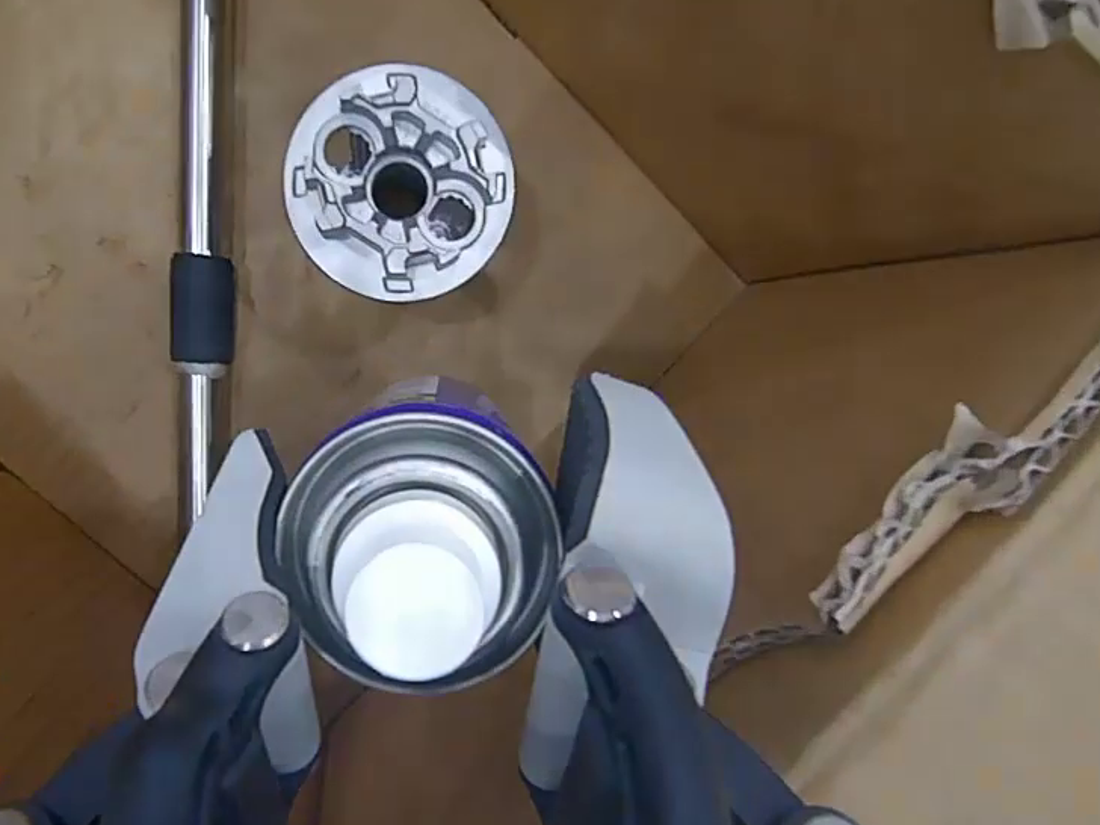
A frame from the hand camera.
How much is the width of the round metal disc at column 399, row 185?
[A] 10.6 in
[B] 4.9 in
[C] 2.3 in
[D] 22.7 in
[C]
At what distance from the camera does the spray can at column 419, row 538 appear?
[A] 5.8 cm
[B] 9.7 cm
[B]
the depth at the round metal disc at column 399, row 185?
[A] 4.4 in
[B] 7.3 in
[B]
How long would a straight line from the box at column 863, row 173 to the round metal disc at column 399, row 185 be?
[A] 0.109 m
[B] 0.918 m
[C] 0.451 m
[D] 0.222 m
[A]
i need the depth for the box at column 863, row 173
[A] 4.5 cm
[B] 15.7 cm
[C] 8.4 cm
[B]
